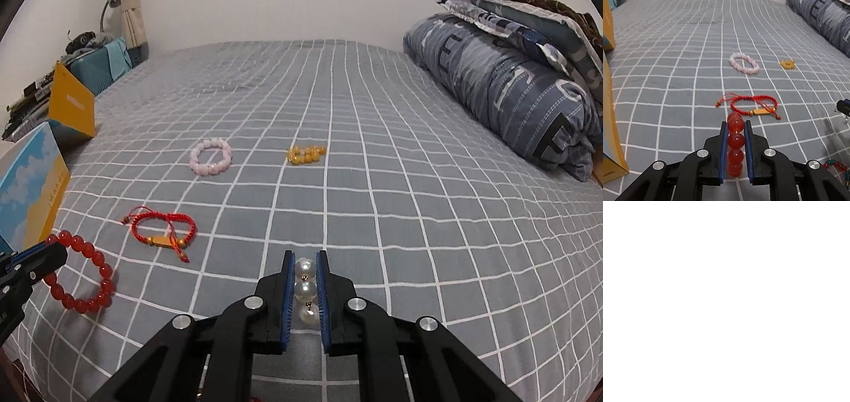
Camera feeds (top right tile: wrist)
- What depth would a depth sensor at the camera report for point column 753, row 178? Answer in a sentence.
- From the lens, point column 753, row 178 is about 6.3 centimetres away.
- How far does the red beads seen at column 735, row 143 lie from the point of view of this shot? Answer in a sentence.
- Relative to the camera, the red beads seen at column 735, row 143 sits at a depth of 10.4 centimetres.
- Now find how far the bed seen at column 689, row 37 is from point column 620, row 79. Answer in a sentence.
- The Euclidean distance from point column 620, row 79 to the bed seen at column 689, row 37 measures 26.1 centimetres.
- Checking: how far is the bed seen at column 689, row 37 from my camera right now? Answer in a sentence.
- The bed seen at column 689, row 37 is at a depth of 41.9 centimetres.
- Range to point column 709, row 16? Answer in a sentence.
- The estimated depth of point column 709, row 16 from the camera is 62.8 centimetres.
